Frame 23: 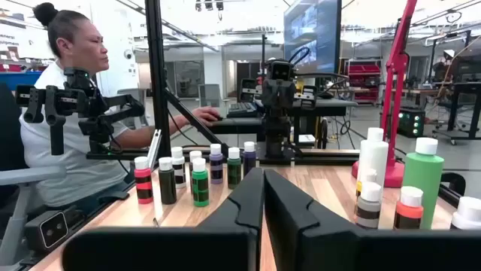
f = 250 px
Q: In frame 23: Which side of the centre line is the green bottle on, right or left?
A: Right
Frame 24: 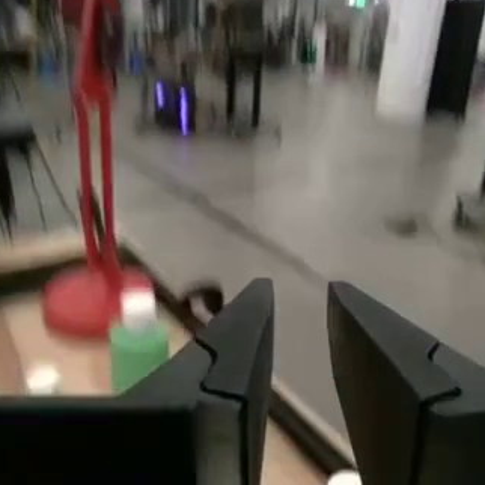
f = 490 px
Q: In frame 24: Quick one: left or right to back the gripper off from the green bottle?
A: Right
